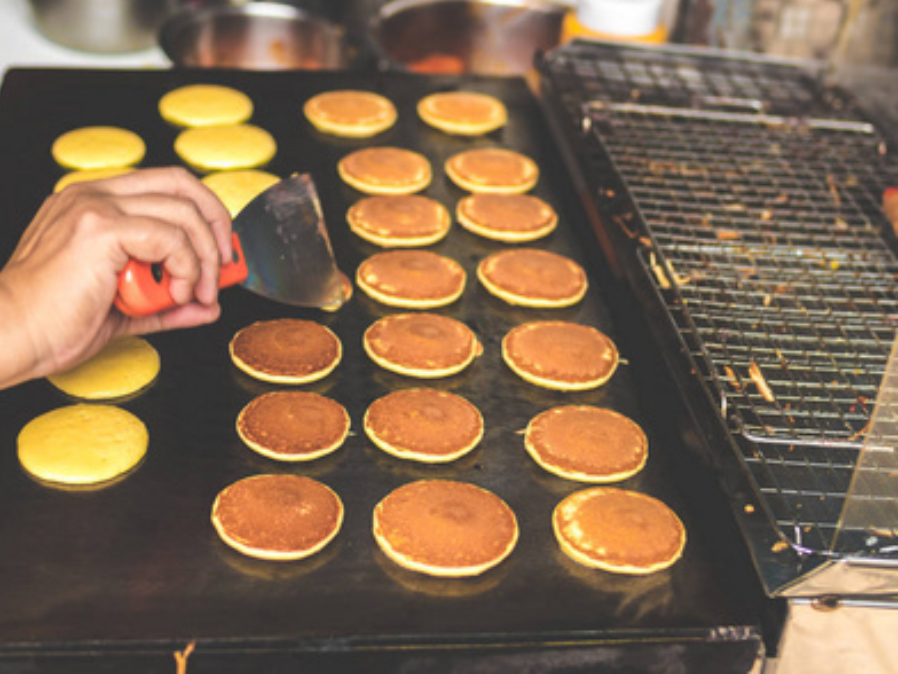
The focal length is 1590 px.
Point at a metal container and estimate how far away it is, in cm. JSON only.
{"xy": [253, 37], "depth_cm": 157.3}
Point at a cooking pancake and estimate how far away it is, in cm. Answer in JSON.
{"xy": [445, 528], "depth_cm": 93.5}
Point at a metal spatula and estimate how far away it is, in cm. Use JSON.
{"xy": [260, 255], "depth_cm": 111.0}
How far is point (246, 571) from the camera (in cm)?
90.4
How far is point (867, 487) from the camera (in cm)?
89.9
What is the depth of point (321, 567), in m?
0.912
